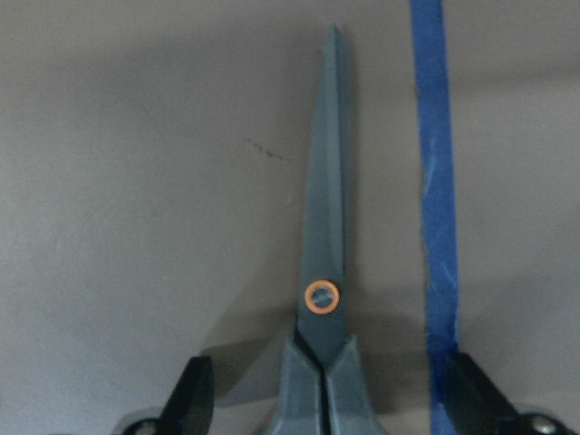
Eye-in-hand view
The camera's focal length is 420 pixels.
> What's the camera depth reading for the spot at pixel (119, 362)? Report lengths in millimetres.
Roughly 146 millimeters.
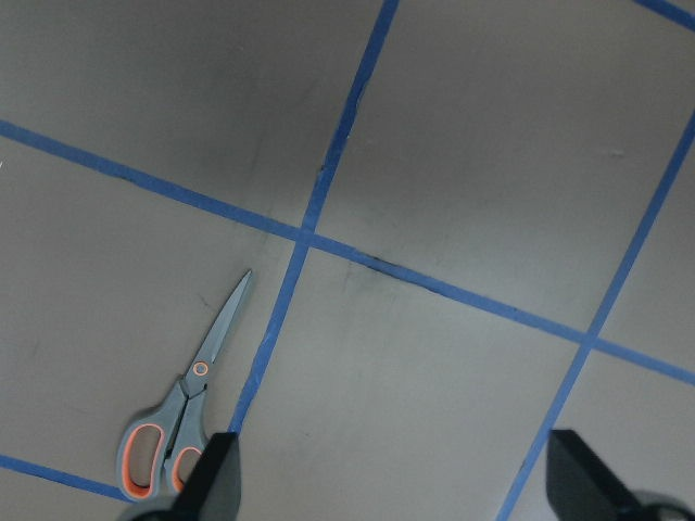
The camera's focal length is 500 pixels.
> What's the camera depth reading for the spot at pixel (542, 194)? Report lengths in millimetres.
Roughly 372 millimeters.
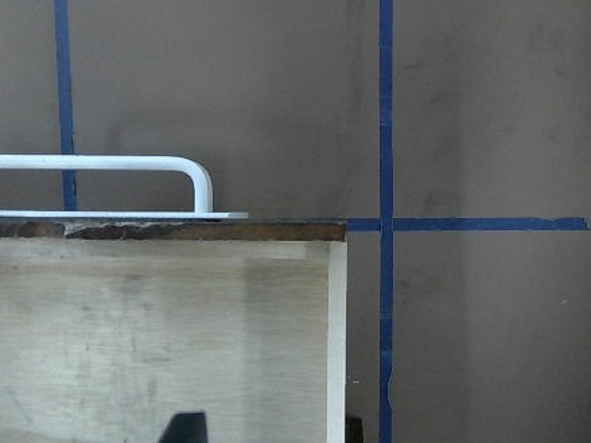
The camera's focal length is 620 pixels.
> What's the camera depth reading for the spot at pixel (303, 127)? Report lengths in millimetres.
Roughly 473 millimeters.
